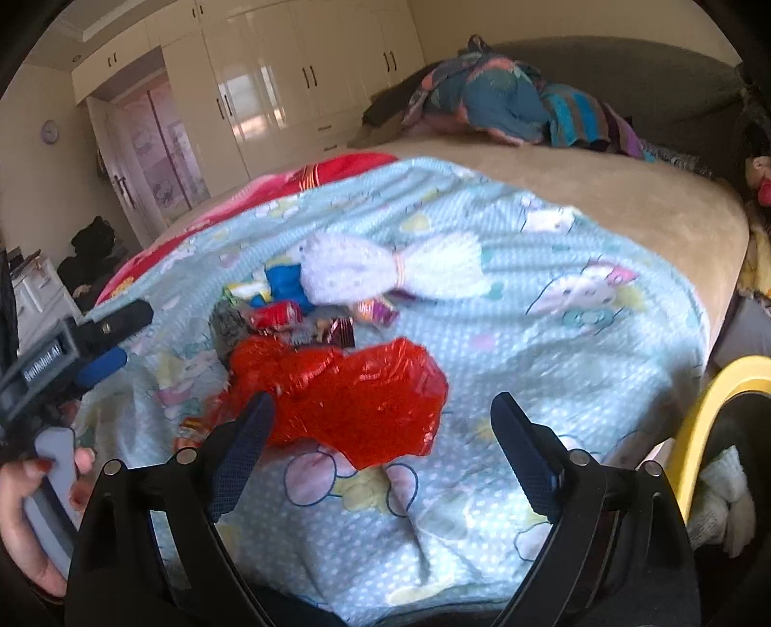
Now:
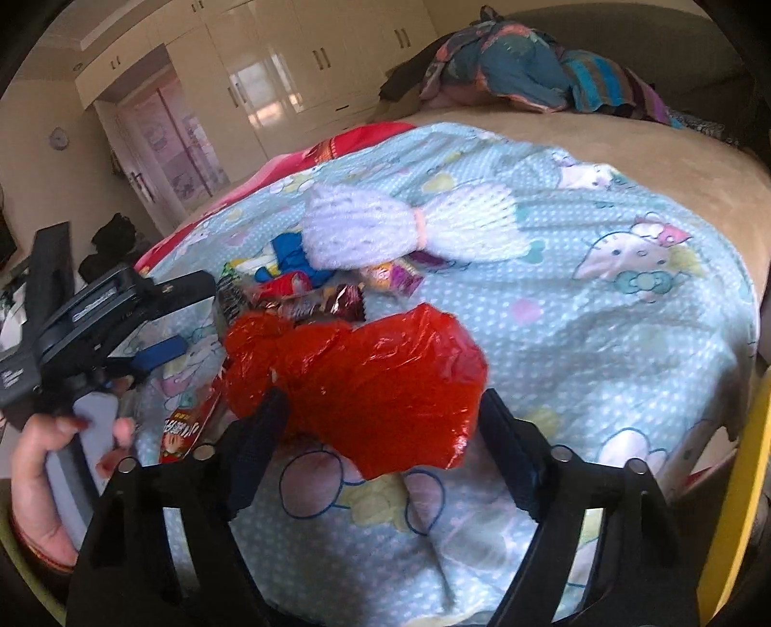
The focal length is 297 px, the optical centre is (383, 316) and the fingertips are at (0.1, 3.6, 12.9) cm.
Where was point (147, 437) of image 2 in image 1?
[146, 442]
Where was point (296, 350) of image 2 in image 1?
[297, 371]
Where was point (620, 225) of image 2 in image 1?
[573, 268]
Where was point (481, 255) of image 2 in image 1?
[448, 293]
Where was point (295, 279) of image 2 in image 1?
[289, 308]
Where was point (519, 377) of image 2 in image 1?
[475, 394]
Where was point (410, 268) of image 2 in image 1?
[388, 304]
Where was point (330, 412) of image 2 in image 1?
[327, 421]
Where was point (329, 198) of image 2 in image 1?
[327, 245]
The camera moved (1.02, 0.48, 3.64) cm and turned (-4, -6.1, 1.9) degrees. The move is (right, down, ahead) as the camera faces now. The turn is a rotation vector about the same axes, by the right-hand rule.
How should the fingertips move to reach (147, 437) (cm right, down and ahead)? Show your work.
Same point in image 1: (146, 442)
Lens distortion: too large to triangulate
Depth: about 14.1 cm
Right of the camera: about -16.1 cm
Down from the camera: about 8.3 cm
From the fingertips = (right, down, depth) - fingertips = (-16.1, 8.3, 14.1) - (0.1, 3.6, 12.9) = (-16.2, 4.7, 1.2) cm
Between the fingers? no
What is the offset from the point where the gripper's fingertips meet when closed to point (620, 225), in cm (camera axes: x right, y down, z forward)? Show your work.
Same point in image 1: (573, 268)
Lens distortion: too large to triangulate
Depth: about 16.2 cm
Right of the camera: about 17.9 cm
Down from the camera: about -6.8 cm
From the fingertips = (right, down, depth) - fingertips = (17.9, -6.8, 16.2) - (0.1, 3.6, 12.9) = (17.8, -10.4, 3.3) cm
Between the fingers? no
